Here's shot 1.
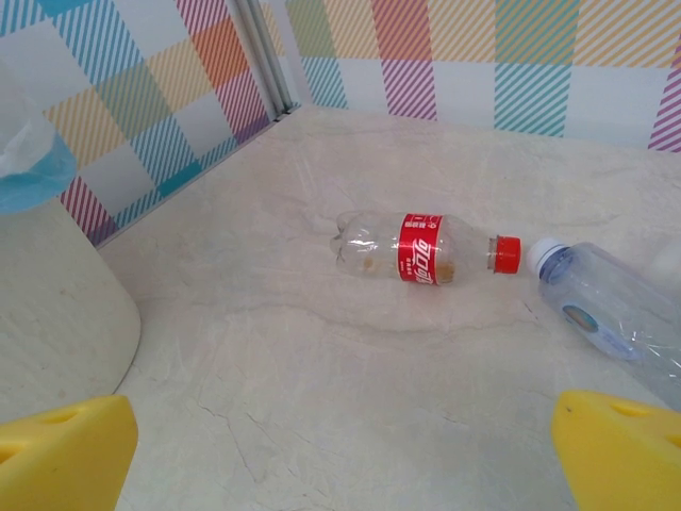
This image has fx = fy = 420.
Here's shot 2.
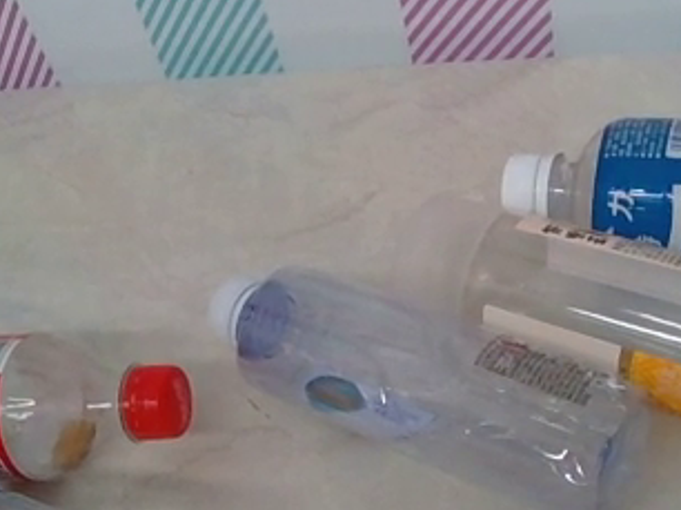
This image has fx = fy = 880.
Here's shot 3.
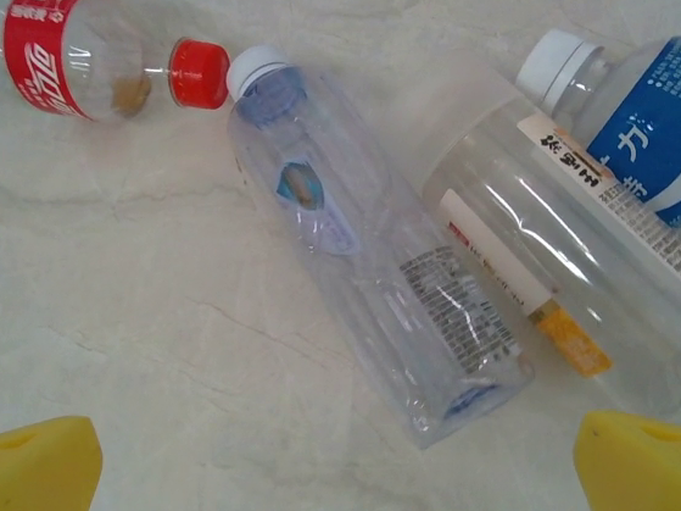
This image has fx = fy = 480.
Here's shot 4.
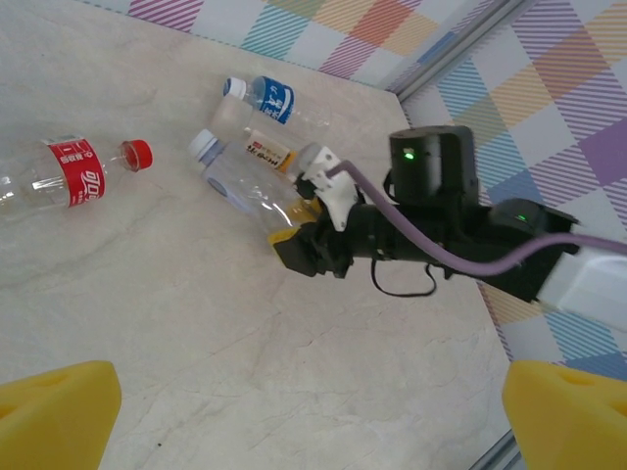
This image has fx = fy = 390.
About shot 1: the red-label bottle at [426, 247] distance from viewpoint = 339 millimeters
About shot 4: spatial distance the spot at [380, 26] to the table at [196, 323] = 604 millimeters
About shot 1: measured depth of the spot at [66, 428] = 73 millimeters
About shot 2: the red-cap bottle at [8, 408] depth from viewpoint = 338 millimeters
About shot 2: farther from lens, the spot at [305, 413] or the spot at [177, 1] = the spot at [177, 1]
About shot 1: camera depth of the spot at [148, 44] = 623 millimeters
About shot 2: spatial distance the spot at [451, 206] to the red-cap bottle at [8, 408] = 192 millimeters
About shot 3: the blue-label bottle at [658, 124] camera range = 172 millimeters
